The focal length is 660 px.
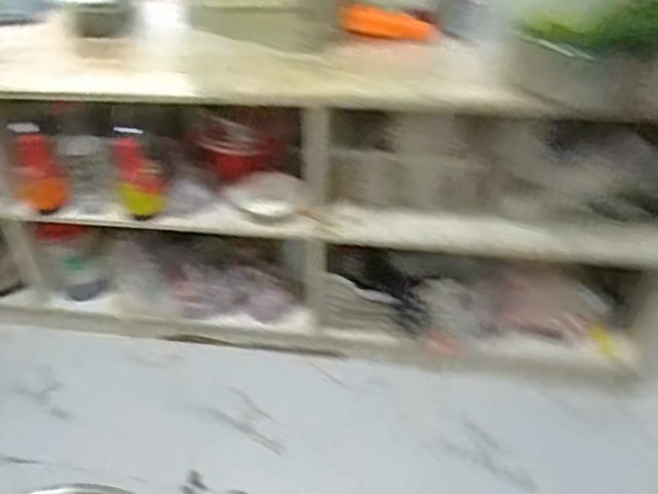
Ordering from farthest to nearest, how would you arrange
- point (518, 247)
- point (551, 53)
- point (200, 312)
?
point (200, 312) > point (518, 247) > point (551, 53)

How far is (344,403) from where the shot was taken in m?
1.64

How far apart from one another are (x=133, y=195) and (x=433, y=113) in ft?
2.20

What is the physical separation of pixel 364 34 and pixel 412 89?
0.698 feet

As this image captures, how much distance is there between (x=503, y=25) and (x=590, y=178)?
346 mm

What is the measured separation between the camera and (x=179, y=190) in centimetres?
149.8

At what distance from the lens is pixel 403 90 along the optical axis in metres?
1.37

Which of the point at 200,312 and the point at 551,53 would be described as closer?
the point at 551,53

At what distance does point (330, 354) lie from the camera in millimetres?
1628

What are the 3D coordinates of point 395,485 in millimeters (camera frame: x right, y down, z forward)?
(155, 562, 1535)

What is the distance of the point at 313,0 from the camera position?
1461mm

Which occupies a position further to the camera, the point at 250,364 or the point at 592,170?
the point at 250,364

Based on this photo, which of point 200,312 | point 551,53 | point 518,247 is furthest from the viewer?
point 200,312

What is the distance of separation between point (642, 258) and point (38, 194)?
130.2 cm

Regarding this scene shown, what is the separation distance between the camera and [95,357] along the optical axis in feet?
5.11

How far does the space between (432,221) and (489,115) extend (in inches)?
9.42

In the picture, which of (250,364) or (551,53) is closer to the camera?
(551,53)

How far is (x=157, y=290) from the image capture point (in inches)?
66.28

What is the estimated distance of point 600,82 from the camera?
1.34m

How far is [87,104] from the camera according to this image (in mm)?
1337

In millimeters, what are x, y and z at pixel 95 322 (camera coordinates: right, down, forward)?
(-647, 207, 1756)

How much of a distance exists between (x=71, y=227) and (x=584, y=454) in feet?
4.29

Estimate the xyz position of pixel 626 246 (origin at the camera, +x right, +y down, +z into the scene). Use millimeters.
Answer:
(594, 6, 1450)
